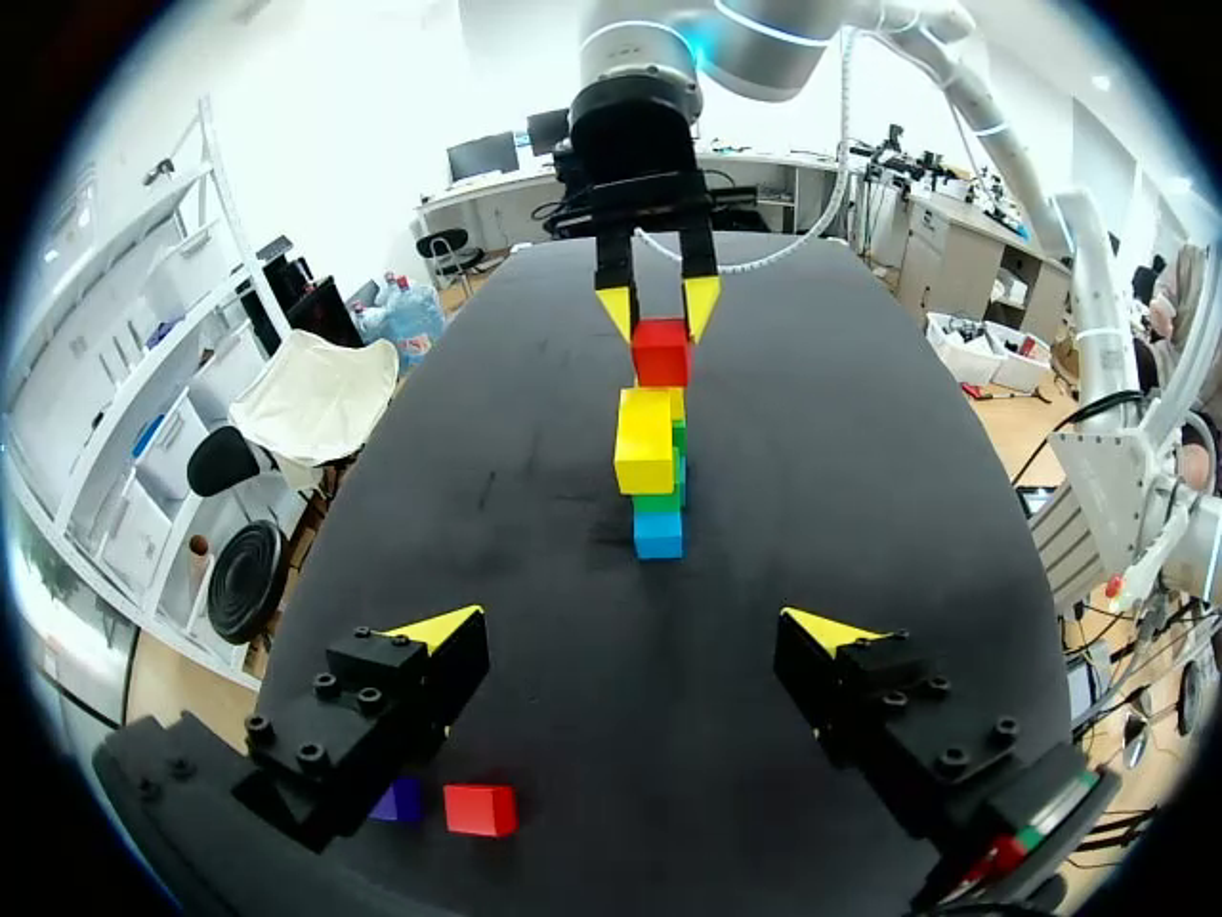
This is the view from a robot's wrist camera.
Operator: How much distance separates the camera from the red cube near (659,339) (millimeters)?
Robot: 217 millimeters.
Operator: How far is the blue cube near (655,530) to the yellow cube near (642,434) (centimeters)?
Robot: 6 centimeters.
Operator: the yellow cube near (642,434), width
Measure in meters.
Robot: 0.03 meters.
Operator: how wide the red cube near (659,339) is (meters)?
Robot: 0.03 meters.
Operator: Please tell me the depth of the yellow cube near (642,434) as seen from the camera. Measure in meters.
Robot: 0.22 meters.
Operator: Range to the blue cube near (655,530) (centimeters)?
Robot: 25 centimeters.
